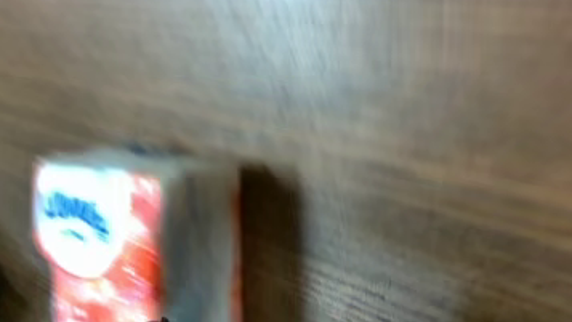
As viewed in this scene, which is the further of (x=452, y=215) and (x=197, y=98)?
(x=197, y=98)

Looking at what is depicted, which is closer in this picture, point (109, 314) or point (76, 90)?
point (109, 314)

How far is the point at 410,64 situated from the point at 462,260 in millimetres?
39

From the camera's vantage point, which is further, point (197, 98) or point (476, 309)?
point (197, 98)

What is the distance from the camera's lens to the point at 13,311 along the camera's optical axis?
0.206 m

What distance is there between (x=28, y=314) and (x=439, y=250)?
0.168m

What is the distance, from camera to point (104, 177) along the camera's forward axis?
11.3 cm

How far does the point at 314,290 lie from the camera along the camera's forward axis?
0.120m

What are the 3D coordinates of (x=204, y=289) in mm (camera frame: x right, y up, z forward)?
(-19, -30, 122)

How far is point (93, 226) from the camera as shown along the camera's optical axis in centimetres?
11.7

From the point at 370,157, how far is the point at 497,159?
25 millimetres

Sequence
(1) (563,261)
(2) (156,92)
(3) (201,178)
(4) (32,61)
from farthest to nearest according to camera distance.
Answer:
(4) (32,61) → (2) (156,92) → (3) (201,178) → (1) (563,261)

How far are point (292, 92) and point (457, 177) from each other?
0.131 feet

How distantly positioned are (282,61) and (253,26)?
0.011 m

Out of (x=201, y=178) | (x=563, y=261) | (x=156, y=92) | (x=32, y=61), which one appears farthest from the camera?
(x=32, y=61)

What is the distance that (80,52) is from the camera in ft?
0.509

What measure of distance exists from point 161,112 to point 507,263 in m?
0.092

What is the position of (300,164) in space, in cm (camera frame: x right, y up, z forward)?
(0.3, -0.1, 11.7)

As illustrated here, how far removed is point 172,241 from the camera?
0.111 metres

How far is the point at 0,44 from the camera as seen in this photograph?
0.589 feet

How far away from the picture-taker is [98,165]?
0.118 metres

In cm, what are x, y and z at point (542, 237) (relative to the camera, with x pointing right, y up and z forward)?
(4.5, -1.3, 9.1)

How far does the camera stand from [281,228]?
12.3 centimetres
